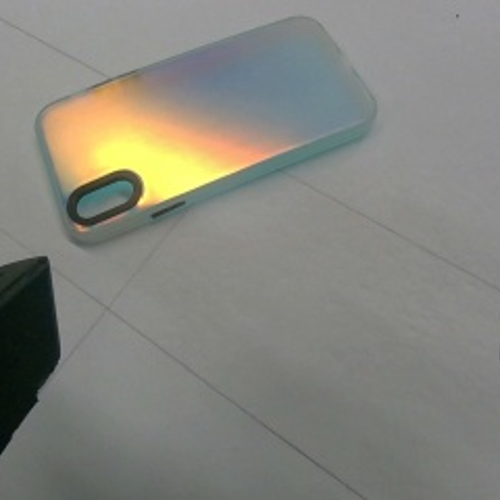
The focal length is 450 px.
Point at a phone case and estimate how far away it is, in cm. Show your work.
Pixel: (207, 123)
Edge pixels: (51, 182), (349, 62)
Span in the image = sqrt((349 - 51)**2 + (182 - 62)**2) = 321 px
Actual span ~ 14.9 cm
Distance = focal length * actual span / span in the image = 450 * 14.9 / 321 = 20.9 cm
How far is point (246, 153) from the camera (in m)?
0.202
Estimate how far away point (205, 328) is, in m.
0.179
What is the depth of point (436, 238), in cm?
18.6
